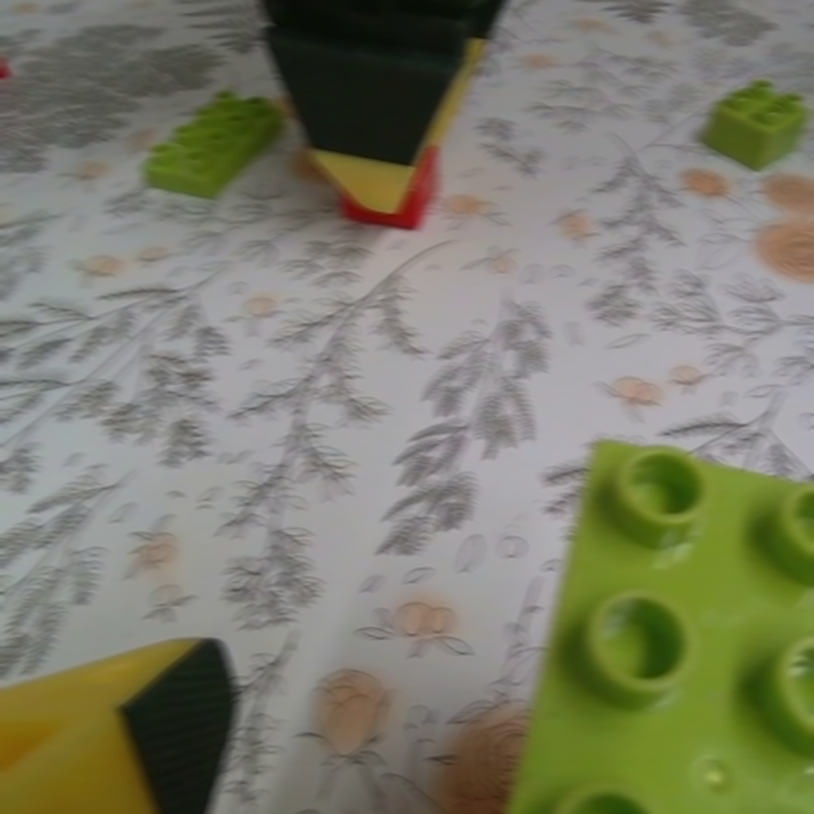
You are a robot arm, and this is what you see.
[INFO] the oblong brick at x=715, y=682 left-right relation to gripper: right
